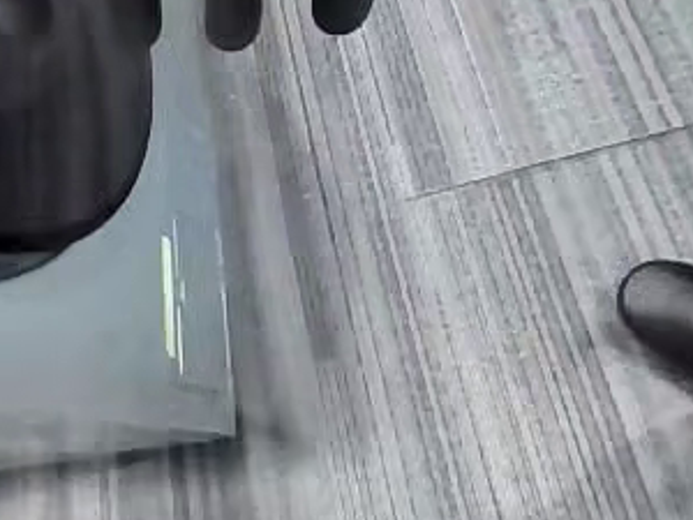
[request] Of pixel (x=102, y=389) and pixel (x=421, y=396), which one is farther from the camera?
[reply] Pixel (x=421, y=396).
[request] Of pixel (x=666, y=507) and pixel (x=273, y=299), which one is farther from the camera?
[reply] Pixel (x=273, y=299).
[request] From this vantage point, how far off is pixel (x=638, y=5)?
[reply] 0.637 meters.
